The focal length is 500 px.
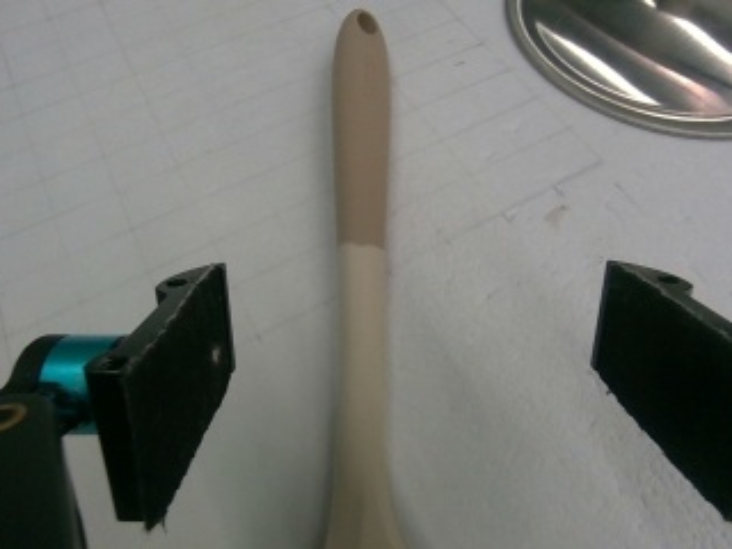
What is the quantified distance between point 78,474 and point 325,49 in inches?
7.39

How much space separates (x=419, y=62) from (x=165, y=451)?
19.3 centimetres

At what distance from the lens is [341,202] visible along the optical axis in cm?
17.7

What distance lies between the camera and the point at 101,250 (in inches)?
6.80

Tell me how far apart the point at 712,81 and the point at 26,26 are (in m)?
0.302

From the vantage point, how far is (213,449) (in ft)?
0.465

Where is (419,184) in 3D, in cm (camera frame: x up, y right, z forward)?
(3.4, 2.0, 18.5)

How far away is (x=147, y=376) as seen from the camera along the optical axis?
0.067m

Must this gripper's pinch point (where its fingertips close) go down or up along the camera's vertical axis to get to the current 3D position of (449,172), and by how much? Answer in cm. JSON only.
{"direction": "up", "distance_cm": 4.5}

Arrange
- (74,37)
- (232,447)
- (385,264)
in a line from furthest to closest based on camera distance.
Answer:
(74,37) > (385,264) > (232,447)

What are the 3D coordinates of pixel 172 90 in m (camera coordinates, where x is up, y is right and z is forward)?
(0.078, -0.082, 0.209)

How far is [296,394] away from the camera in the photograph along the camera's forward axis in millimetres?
149

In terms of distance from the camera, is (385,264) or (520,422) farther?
(385,264)

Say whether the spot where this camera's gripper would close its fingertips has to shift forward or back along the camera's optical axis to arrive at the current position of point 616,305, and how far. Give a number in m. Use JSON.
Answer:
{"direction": "back", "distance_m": 0.017}

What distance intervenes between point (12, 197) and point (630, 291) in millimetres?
206

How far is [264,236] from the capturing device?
17.5 centimetres

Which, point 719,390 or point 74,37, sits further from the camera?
point 74,37

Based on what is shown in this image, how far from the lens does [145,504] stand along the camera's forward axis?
0.066 metres

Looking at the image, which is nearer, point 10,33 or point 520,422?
point 520,422

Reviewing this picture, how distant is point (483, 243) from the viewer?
0.173m

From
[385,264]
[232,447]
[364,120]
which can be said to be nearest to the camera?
[232,447]

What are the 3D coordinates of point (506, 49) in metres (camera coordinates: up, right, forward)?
(0.100, 0.062, 0.220)

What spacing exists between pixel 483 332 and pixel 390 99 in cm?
10.3

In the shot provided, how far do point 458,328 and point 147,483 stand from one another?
0.110 meters

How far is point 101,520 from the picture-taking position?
131 millimetres

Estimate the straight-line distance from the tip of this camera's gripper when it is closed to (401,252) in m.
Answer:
0.061

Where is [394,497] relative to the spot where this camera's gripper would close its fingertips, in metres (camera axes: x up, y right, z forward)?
(-0.055, 0.000, 0.023)
